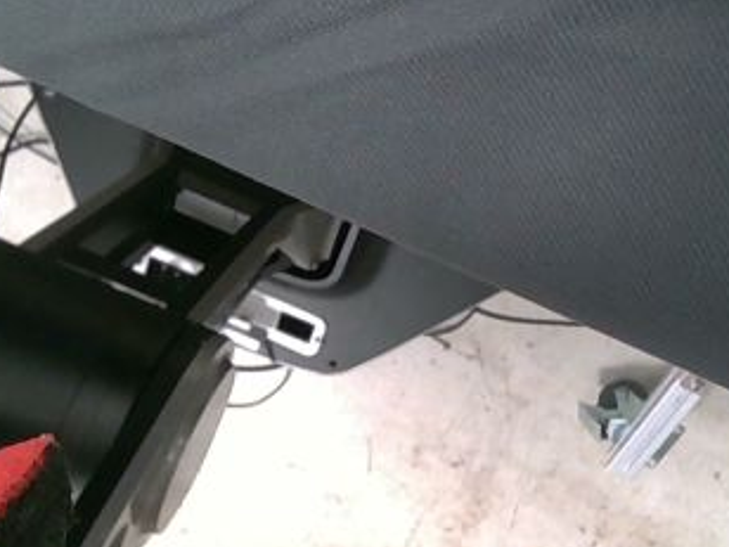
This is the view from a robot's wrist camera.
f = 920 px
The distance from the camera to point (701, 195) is 5.8 in.
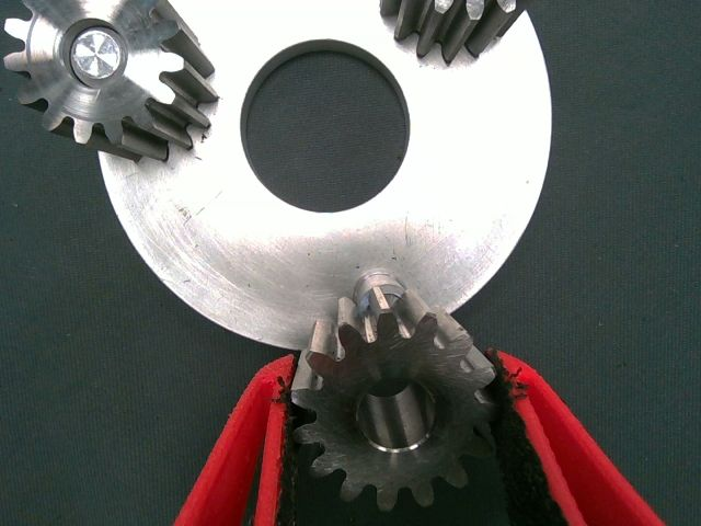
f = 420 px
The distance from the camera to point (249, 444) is 2.9 in.
